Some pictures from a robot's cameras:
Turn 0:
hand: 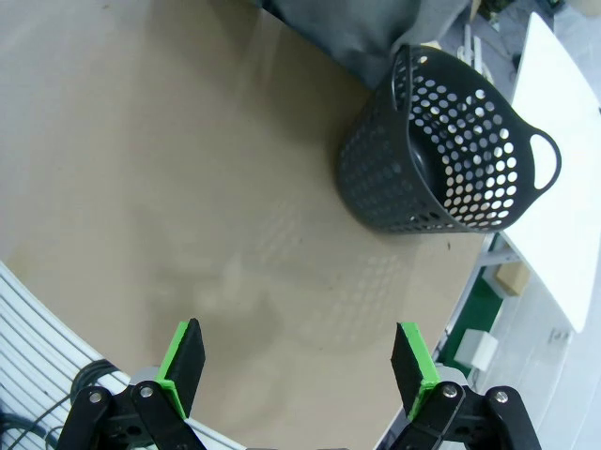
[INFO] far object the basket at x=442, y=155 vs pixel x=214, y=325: The basket at x=442, y=155.
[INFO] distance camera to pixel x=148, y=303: 39.8 cm.
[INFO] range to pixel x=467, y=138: 47.6 cm.
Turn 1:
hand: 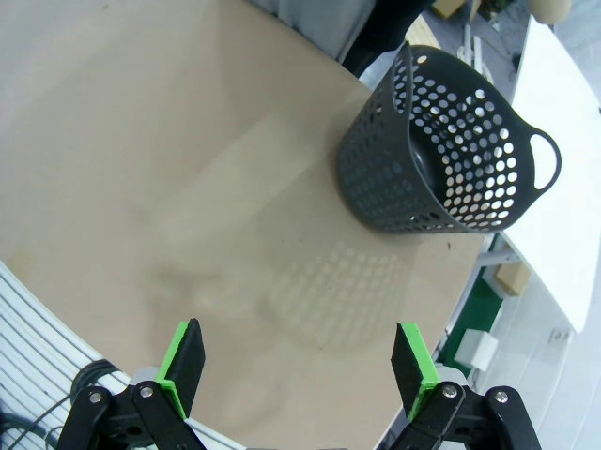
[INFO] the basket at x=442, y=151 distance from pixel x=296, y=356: 41.0 cm.
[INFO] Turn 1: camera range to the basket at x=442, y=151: 54.0 cm.
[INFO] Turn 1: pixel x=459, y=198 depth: 50.9 cm.
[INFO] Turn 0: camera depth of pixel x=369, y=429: 47.0 cm.
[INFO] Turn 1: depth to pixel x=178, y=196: 43.1 cm.
